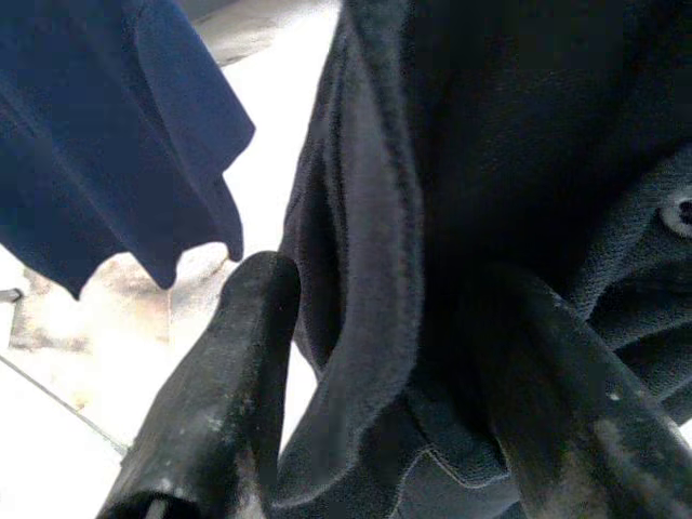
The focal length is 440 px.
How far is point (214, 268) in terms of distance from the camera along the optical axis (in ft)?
3.042

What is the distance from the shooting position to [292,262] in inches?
3.88

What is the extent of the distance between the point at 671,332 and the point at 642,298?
0.014 m

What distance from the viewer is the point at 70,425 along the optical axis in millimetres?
778

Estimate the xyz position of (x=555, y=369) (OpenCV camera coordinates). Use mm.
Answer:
(29, 16, 62)

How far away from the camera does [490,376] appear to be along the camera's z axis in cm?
8.2

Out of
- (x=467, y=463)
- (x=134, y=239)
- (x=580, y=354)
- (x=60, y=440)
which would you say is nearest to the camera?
(x=580, y=354)

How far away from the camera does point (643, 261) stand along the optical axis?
84mm

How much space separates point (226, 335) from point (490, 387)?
0.049 meters

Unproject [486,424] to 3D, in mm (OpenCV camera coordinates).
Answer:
(27, 33, 89)

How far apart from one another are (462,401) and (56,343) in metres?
0.975

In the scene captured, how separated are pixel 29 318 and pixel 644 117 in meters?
1.072

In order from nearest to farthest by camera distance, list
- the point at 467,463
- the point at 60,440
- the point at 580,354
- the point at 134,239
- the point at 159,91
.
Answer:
the point at 580,354 → the point at 467,463 → the point at 159,91 → the point at 134,239 → the point at 60,440

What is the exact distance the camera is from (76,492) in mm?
724

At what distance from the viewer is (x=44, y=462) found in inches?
29.42

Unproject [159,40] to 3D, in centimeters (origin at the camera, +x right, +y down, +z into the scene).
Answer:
(-16.6, -19.0, 37.6)

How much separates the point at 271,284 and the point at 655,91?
0.249ft

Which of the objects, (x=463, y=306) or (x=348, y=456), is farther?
(x=463, y=306)

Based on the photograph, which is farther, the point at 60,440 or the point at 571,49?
the point at 60,440

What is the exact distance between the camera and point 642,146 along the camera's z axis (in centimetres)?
7.8

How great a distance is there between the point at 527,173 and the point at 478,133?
1.4 centimetres

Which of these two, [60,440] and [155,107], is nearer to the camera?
[155,107]

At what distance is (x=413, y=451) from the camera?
93mm
